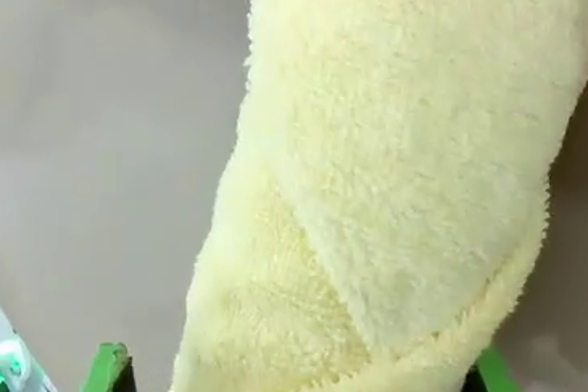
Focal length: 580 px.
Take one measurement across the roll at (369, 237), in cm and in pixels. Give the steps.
True span ≈ 7.6 cm
Edges: (215, 202), (529, 275)
Span in the image = √((529 - 215)² + (275 - 202)²) = 322 px
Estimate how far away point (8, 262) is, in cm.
33.5
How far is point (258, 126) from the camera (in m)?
0.131
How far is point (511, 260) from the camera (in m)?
0.119
